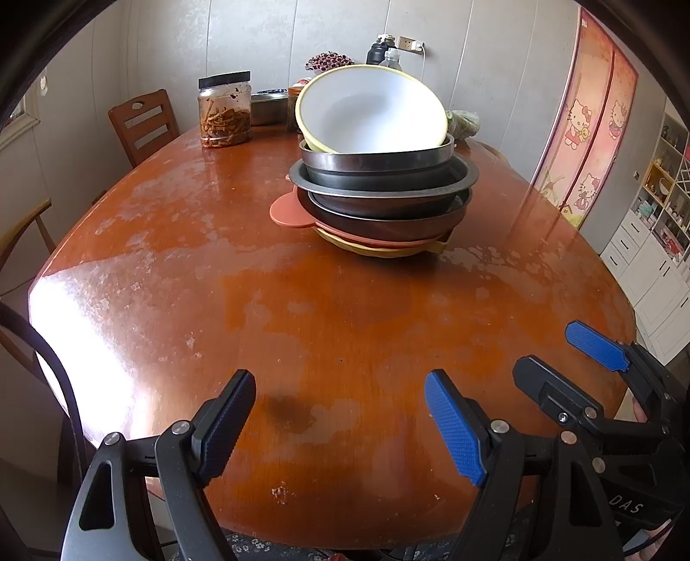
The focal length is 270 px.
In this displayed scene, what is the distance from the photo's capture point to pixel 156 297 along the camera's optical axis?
158mm

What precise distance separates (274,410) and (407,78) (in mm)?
260

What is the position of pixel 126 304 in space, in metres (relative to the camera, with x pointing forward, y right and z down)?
(0.149, -0.161, 0.002)

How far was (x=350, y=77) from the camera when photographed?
164 mm

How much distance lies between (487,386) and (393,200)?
12.6cm

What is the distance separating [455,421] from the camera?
8.2cm

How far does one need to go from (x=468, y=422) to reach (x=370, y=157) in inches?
5.57

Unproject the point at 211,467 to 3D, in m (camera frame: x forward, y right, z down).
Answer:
(0.063, -0.040, 0.051)

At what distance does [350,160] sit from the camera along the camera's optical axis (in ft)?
0.467

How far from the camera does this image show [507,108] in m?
0.955

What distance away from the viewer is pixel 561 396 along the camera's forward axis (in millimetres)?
82

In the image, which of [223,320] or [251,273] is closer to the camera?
[223,320]

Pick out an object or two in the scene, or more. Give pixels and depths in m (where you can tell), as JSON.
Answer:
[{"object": "clear jar", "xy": [224, 112]}, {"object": "white bowl", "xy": [371, 110], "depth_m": 0.183}, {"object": "table", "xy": [181, 302], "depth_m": 0.158}, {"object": "salmon-pink plate", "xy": [291, 212], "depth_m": 0.181}]

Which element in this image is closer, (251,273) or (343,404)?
(343,404)

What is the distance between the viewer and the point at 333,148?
0.581ft

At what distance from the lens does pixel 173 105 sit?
0.840 meters

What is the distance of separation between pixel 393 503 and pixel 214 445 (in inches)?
3.35
